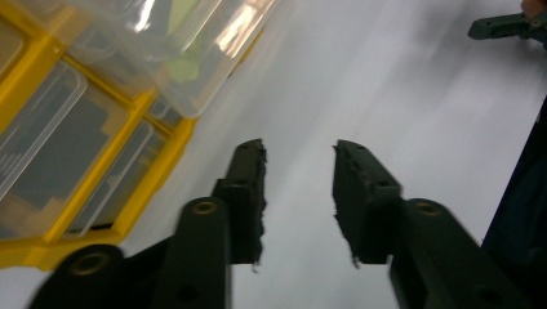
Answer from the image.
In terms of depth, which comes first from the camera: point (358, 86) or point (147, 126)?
point (147, 126)
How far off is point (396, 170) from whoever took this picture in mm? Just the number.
340
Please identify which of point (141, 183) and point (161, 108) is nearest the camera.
point (161, 108)
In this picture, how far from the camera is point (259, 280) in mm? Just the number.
318
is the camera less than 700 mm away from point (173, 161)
yes
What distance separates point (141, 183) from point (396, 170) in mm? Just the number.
299
